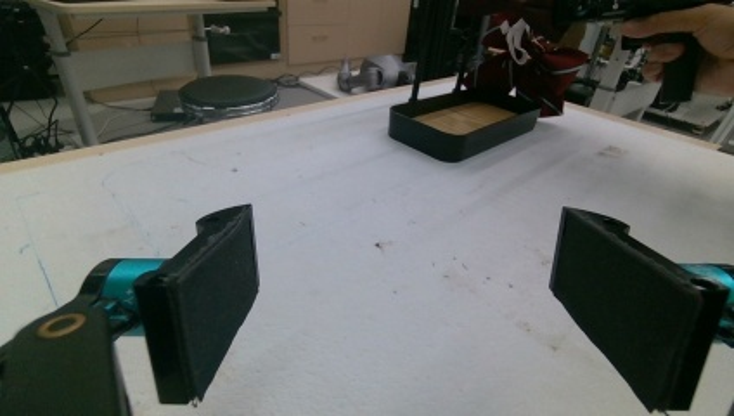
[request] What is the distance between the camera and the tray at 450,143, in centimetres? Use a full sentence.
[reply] As far as I can tell, the tray at 450,143 is 36.6 cm from the camera.
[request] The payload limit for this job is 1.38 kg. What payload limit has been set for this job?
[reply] 1.38 kg
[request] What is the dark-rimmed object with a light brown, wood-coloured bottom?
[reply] A shallow tray
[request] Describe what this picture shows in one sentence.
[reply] An open two-jaw gripper faces a marked white tabletop with a dark-rimmed tray near the far edge, a dark red item behind it, a hand at the upper right, and a cluttered room in the background.
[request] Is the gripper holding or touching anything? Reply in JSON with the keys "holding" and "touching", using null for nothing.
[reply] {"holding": null, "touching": null}
